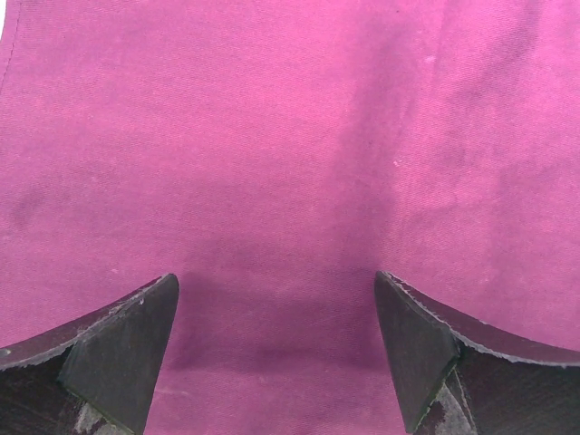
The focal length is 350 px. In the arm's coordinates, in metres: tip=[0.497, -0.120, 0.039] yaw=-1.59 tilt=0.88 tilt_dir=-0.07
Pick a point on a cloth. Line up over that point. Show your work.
Cloth: at (270, 151)
Going straight down, the gripper lands at: (275, 273)
Error right in the picture ≈ -0.002 m
Error up in the picture ≈ 0.058 m
Picture right, in the arm's axes = (cos(yaw), sin(yaw)) = (cos(-1.59), sin(-1.59)) = (-0.019, -1.000)
Picture up, in the arm's axes = (-sin(yaw), cos(yaw)) = (1.000, -0.019)
Move = error right · picture right + error up · picture up = -0.002 · (-0.019, -1.000) + 0.058 · (1.000, -0.019) = (0.058, 0.001) m
New position = tip + move = (0.497, -0.120) + (0.058, 0.001) = (0.555, -0.119) m
Distance to move = √(0.058² + 0.001²) = 0.058 m
Lined up to begin with (within 0.02 m)? 0.058 ≥ 0.02, so no
